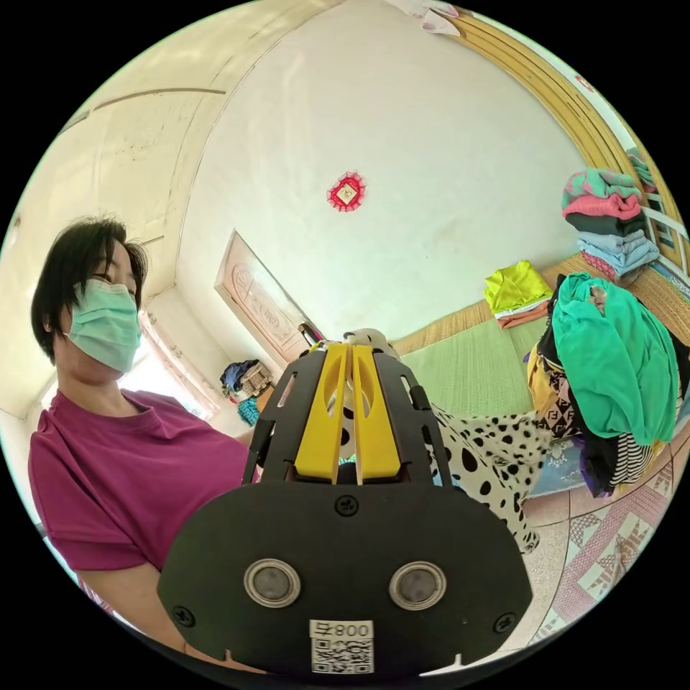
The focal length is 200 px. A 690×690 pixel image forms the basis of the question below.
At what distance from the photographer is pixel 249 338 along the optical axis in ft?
7.950

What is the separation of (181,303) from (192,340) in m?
0.704

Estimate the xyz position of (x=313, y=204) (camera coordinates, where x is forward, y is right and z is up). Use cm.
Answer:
(114.1, -22.1, 98.0)

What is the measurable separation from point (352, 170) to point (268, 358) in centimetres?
221.1

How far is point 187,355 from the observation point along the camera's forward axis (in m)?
2.544

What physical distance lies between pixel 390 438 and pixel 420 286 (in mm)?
1256

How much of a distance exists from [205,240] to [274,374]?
75.49 inches

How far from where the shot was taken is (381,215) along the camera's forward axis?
3.337 ft

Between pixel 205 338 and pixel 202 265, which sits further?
pixel 205 338

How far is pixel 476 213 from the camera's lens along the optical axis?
30.07 inches

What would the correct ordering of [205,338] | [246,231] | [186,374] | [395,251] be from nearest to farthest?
1. [395,251]
2. [246,231]
3. [186,374]
4. [205,338]

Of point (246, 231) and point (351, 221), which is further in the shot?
point (246, 231)

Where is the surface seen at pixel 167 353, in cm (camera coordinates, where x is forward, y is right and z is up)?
(231.1, -270.3, -6.1)

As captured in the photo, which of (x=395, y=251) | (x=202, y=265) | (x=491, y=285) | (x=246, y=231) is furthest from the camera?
(x=202, y=265)

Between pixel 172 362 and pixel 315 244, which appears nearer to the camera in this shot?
pixel 315 244

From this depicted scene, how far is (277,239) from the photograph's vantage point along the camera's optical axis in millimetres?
1429

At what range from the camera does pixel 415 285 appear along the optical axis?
117.7 centimetres

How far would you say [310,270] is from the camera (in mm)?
1473

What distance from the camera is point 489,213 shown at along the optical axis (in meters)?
0.731

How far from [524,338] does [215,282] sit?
290.7cm

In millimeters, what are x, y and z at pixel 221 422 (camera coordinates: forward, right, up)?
(2609, -1918, -1132)

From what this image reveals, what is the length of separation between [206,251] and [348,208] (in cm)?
188.0

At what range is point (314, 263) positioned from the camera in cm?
141.7
